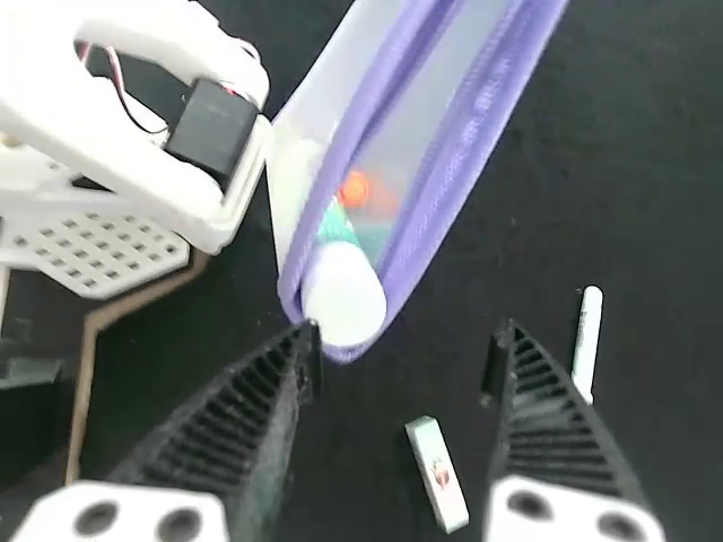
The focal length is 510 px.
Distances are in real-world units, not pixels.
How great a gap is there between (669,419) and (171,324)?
1.192 feet

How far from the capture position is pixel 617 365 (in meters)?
0.38

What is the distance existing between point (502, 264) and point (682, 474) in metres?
0.21

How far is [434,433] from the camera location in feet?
0.99

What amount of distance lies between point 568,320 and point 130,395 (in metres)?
0.29

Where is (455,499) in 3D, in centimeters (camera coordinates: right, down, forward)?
(5.8, 13.6, 29.9)

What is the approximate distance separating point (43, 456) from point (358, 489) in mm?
162

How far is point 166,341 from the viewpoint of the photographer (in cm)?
27.3

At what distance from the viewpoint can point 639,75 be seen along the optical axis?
446mm

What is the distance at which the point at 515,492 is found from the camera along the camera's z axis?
3.09 inches

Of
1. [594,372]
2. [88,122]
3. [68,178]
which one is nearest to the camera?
[88,122]

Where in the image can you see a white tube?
(340, 296)

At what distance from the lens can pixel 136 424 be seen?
0.855ft

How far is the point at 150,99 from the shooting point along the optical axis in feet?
0.96

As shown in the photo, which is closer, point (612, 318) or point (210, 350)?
point (210, 350)

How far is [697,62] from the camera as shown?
0.48m

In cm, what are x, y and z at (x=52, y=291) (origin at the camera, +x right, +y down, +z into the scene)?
(-14.7, 1.3, 25.1)

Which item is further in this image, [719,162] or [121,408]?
[719,162]
